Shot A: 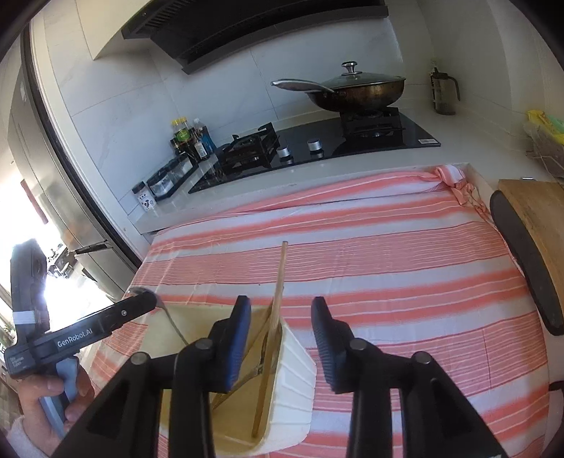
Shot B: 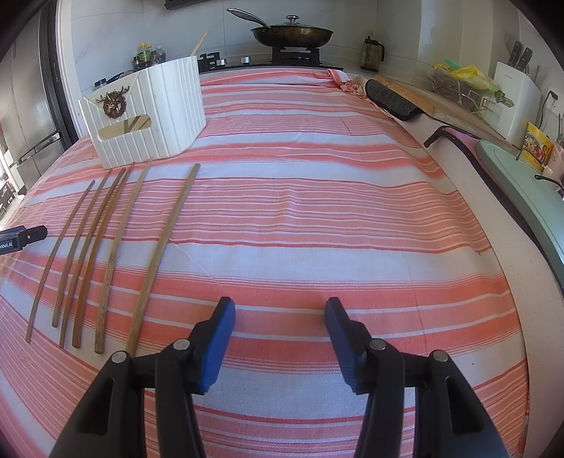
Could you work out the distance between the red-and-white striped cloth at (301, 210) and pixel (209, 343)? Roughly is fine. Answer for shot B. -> 13 cm
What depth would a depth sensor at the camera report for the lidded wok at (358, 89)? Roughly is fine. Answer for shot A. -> 46 cm
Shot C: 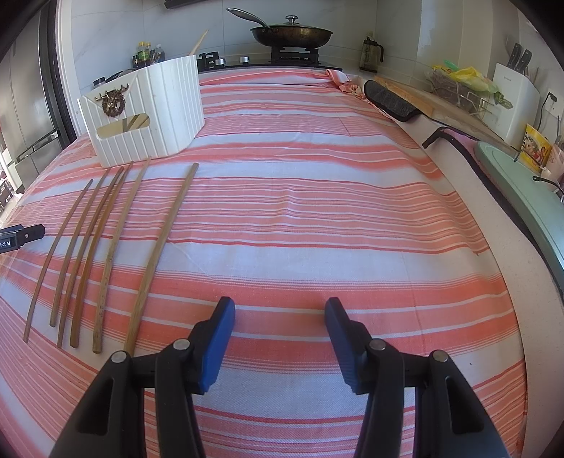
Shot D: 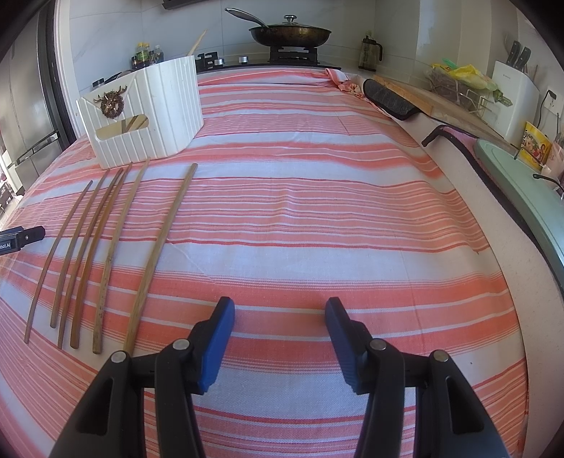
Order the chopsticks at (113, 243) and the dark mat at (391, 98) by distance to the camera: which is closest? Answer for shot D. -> the chopsticks
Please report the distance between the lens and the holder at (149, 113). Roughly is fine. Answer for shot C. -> 20 cm
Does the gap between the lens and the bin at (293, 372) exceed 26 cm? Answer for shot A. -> no
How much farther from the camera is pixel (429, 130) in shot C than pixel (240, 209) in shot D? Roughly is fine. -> 5 cm
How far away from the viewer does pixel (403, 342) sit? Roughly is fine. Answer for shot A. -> 21 cm
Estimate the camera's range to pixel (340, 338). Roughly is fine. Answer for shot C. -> 8 cm
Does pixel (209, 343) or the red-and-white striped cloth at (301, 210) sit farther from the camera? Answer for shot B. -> the red-and-white striped cloth at (301, 210)
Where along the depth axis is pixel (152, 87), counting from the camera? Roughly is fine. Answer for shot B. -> 18 cm
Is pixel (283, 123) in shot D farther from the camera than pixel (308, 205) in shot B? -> yes
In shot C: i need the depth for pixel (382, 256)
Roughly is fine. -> 15 cm
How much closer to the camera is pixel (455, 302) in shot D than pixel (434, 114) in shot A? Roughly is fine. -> 51 cm
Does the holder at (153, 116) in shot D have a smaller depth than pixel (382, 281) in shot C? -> no
